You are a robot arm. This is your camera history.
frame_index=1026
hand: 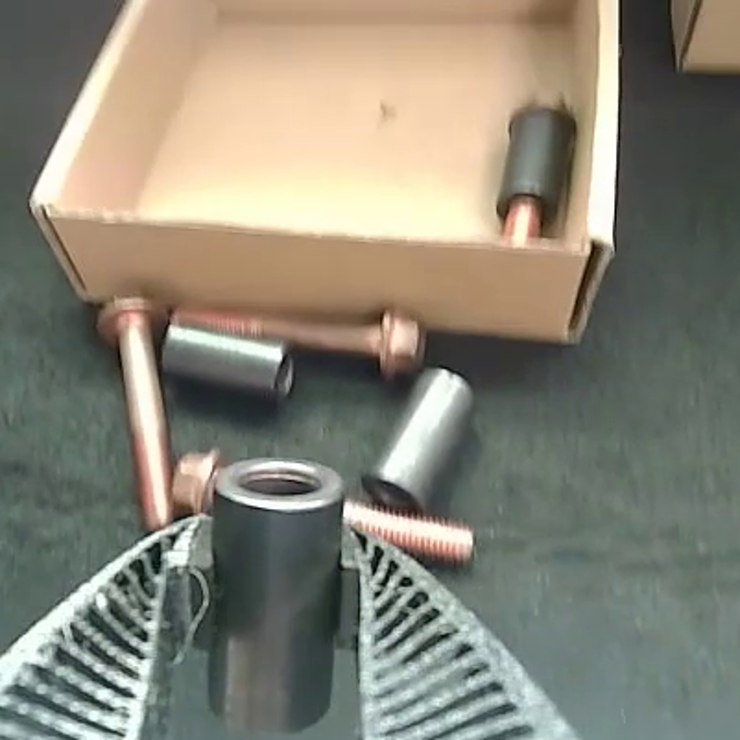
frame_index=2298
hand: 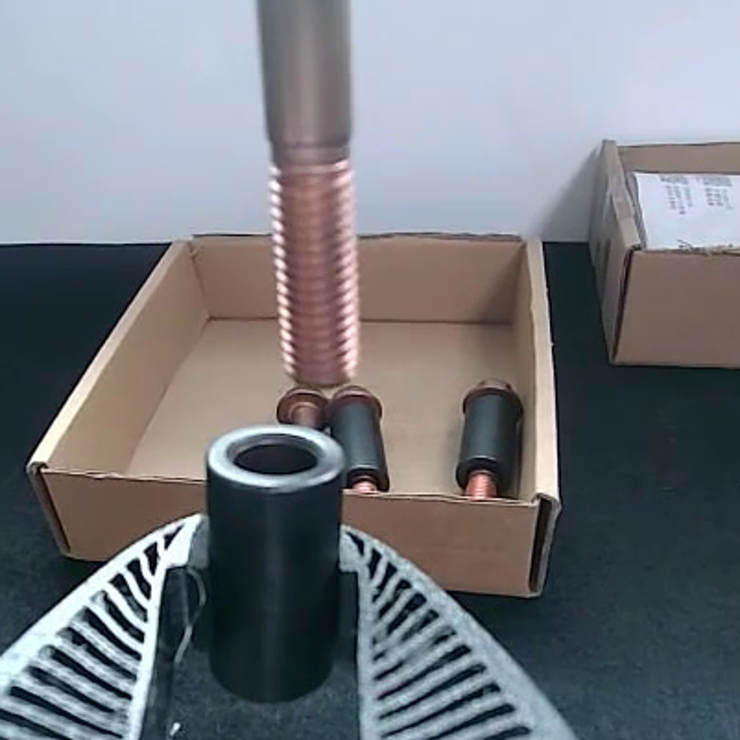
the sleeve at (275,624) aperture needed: 0.018 metres
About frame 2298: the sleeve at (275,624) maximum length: 0.040 metres
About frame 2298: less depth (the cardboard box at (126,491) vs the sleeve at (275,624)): The sleeve
